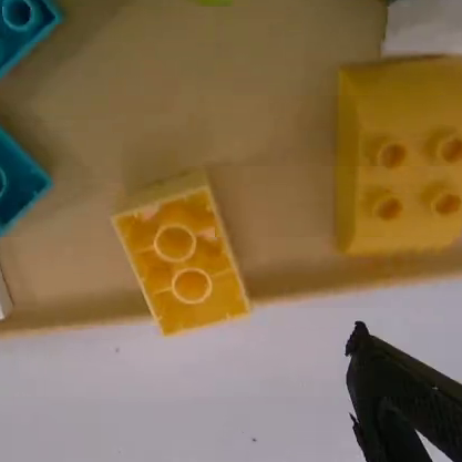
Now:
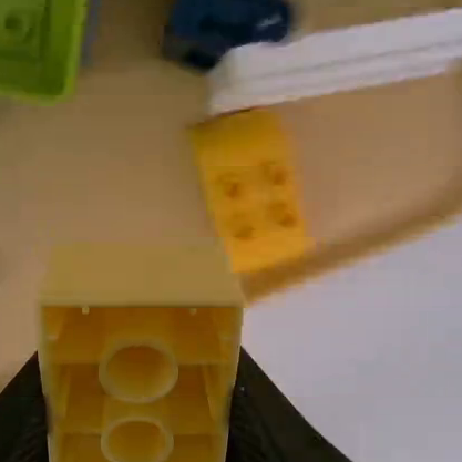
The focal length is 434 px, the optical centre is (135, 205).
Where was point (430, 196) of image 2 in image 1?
out of view
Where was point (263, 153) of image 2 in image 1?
[444, 118]
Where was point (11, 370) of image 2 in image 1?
[76, 299]
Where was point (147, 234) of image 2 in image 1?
[261, 186]
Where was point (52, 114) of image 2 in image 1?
[183, 20]
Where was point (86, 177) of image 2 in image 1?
[206, 106]
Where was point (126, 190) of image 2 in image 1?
[250, 129]
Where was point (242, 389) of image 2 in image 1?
on the gripper
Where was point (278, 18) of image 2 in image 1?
out of view
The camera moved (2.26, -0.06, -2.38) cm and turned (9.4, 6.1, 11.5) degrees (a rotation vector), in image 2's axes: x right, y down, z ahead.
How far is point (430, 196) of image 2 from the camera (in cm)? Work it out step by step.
In image 1: out of view, so can't triangulate
Depth by eye ≈ 18.0 cm
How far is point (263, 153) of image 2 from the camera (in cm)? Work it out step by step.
In image 1: (444, 118)
Lens distortion: small
Without the rotation = (444, 118) rotated by (-9.4, -6.1, -11.5) degrees = (358, 143)
Shift in x = 358 - 263 = 95 px
Pixels from centre = 358 - 135 = 223 px
Depth = (focal length × move right - pixels from centre × move ahead) / shift = (434 × 2.26 - 223 × (-2.38)) / 95 = (980.84 - (-530.74)) / 95 = 1511.58 / 95 = 15.9 cm
